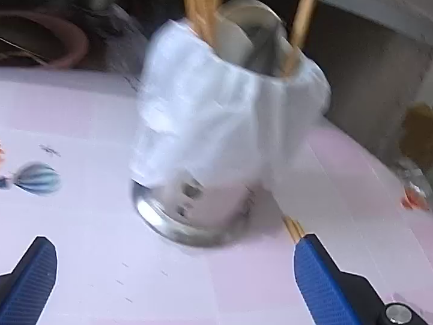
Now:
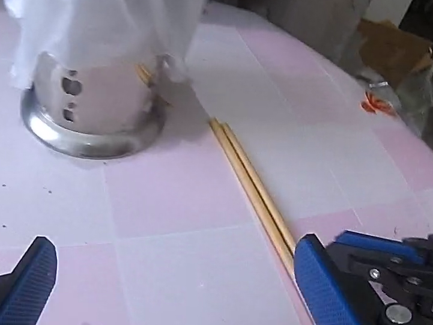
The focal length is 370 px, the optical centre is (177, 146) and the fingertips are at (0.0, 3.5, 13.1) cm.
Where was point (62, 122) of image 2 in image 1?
[173, 214]
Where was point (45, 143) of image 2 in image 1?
[155, 229]
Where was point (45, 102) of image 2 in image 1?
[160, 196]
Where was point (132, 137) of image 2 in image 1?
[225, 230]
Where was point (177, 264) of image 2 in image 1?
out of view
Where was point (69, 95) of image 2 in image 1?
[187, 197]
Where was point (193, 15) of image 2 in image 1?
[296, 148]
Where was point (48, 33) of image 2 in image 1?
[193, 157]
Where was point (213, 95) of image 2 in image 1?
[285, 194]
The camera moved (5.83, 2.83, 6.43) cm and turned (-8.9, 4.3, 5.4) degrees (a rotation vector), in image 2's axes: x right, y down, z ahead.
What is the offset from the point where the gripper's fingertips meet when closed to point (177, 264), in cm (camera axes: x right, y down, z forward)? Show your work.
Match in image 1: out of view, so can't triangulate
Depth by eye ≈ 21.6 cm
Right of the camera ≈ 0.0 cm
Down from the camera ≈ 7.1 cm
From the fingertips = (right, down, depth) − fingertips = (0.0, 7.1, 21.6) − (0.0, 3.5, 13.1) = (0.0, 3.6, 8.5) cm
Between the fingers? no
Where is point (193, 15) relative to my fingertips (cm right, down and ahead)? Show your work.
Match in image 1: (296, 148)
Lens distortion: too large to triangulate
Depth by eye ≈ 21.3 cm
Right of the camera ≈ 1.0 cm
Down from the camera ≈ -7.9 cm
From the fingertips = (right, down, depth) − fingertips = (1.0, -7.9, 21.3) − (0.0, 3.5, 13.1) = (1.0, -11.4, 8.2) cm
Between the fingers? no
